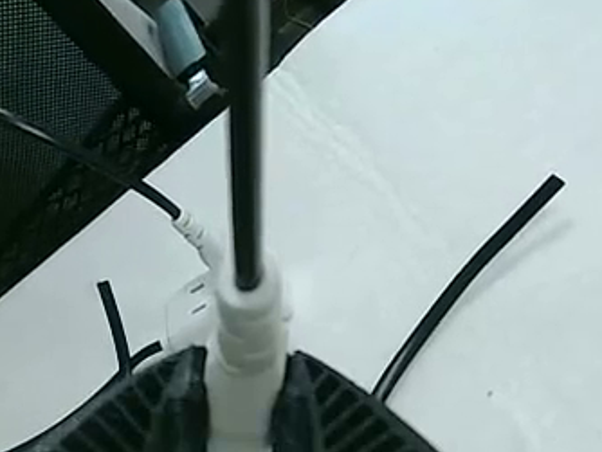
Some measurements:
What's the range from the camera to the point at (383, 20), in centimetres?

43.0 centimetres

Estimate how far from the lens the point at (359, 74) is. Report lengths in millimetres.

411 millimetres

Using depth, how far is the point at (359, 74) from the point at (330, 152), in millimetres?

51 millimetres

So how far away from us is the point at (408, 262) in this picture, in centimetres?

31.2 centimetres

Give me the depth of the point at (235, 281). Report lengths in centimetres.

12.0 centimetres

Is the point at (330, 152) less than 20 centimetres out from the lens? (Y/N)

N

